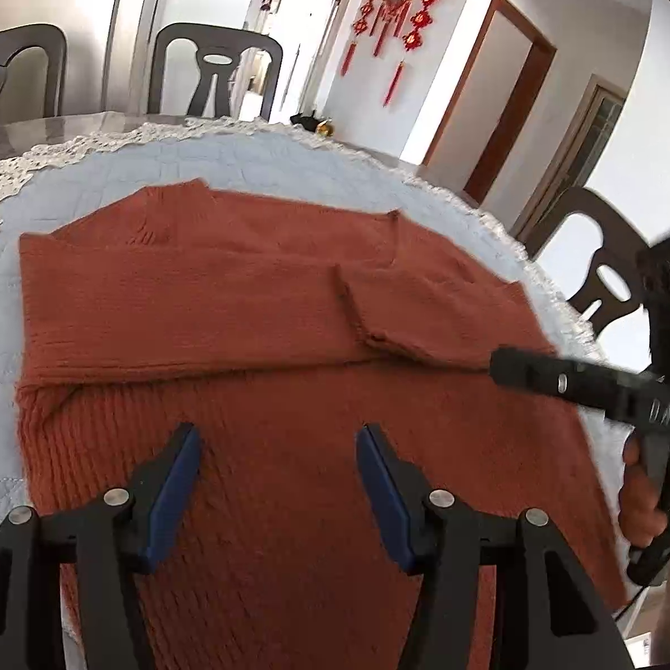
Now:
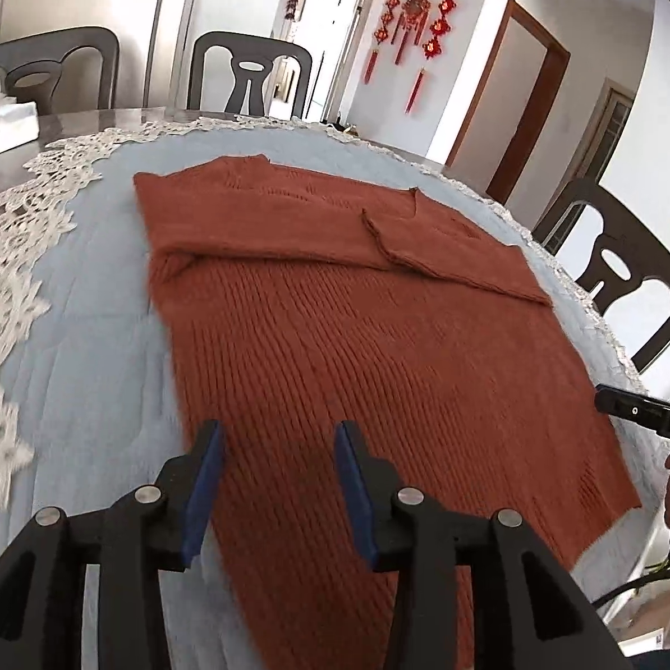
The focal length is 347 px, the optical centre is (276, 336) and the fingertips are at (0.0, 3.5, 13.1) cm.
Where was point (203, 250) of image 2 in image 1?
[85, 377]
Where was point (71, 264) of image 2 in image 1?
out of view
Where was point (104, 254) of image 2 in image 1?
out of view
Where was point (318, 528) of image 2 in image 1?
out of view
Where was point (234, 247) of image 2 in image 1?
[128, 367]
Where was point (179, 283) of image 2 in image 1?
[51, 435]
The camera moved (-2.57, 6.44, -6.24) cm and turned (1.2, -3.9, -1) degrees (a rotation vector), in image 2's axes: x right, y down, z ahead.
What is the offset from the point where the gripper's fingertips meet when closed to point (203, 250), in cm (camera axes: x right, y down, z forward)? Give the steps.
Same point in image 1: (85, 377)
Lens distortion: large, but it mostly cancels out here
Corrected for the turn = (85, 377) rotated by (-1.2, 3.9, 1) degrees = (114, 380)
Disparity in y = 380 - 250 = 130 px
Pixels from centre = 380 - 336 = 44 px
Depth = (focal length × move down - pixels from centre × move ahead) / disparity = (347 × 6.44 - 44 × (-6.24)) / 130 = (2234.68 - (-274.56)) / 130 = 2509.24 / 130 = 19.3 cm
Right of the camera ≈ -4.2 cm
Down from the camera ≈ -4.9 cm
Offset = (right, down, depth) - fingertips = (-4.2, -4.9, 19.3) - (0.0, 3.5, 13.1) = (-4.2, -8.4, 6.2) cm
Would the fingertips close on that exact spot? no
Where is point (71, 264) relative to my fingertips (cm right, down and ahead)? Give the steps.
Same point in image 1: out of view, so can't triangulate
Depth ≈ 17.6 cm
Right of the camera ≈ -12.1 cm
Down from the camera ≈ -4.3 cm
Offset = (right, down, depth) - fingertips = (-12.1, -4.3, 17.6) - (0.0, 3.5, 13.1) = (-12.1, -7.8, 4.5) cm
Would the fingertips close on that exact spot? no
